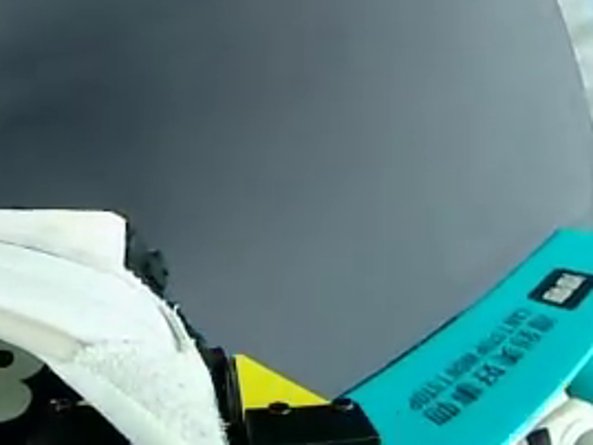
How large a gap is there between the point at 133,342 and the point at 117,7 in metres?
0.256

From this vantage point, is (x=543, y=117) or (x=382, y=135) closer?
(x=382, y=135)

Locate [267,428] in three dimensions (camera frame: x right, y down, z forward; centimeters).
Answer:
(-0.4, 4.1, 8.7)

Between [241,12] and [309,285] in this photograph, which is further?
[309,285]

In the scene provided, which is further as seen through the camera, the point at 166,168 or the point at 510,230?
the point at 510,230

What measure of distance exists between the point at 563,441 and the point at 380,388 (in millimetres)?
253

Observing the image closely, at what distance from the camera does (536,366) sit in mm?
301

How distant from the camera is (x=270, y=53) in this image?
1.000 ft

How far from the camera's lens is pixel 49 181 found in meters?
0.251

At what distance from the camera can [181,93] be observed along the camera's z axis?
281mm

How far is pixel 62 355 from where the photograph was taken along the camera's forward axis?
0.067 m

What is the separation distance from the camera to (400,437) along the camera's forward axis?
0.295m

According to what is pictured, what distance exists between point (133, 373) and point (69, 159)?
22.3 cm

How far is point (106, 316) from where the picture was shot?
0.073 m

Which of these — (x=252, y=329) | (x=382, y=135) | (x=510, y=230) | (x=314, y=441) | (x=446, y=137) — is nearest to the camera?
(x=314, y=441)

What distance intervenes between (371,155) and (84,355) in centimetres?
30.2

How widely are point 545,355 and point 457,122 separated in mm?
206

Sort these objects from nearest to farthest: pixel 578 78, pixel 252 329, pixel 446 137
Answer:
pixel 252 329
pixel 446 137
pixel 578 78

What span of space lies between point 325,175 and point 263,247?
6.8cm

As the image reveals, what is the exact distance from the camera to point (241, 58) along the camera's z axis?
296 millimetres

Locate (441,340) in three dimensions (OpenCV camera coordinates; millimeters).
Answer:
(127, 101, 380)

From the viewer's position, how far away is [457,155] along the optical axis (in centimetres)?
38.6

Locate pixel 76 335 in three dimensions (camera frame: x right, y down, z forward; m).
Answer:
(-0.035, 0.019, 0.068)
